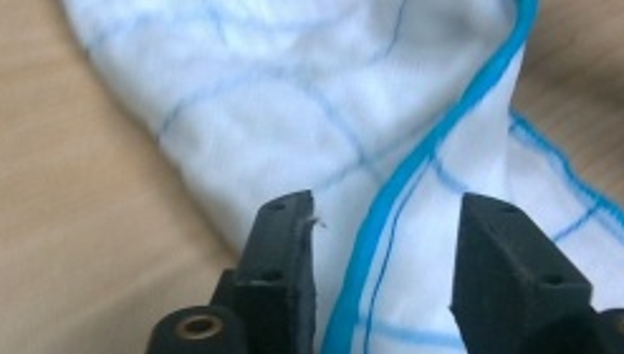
Q: Which is more close to camera, the point at (152, 109) or the cloth at (281, 59)?
[A] the cloth at (281, 59)
[B] the point at (152, 109)
A: B
Q: How far away does the point at (1, 173) sit from the point where this was shot?
[A] 4in
[B] 10in
[C] 6in
[D] 2in
A: C
Q: Q: distance between the cloth at (281, 59) and the point at (286, 246)?
[A] 17in
[B] 5in
[C] 9in
[D] 33in
A: B
Q: What depth would a depth sensor at the camera report for the point at (286, 246)?
[A] 15in
[B] 3in
[C] 7in
[D] 33in
A: B
Q: depth from camera for the point at (94, 24)
[A] 15in
[B] 69in
[C] 7in
[D] 32in
A: C
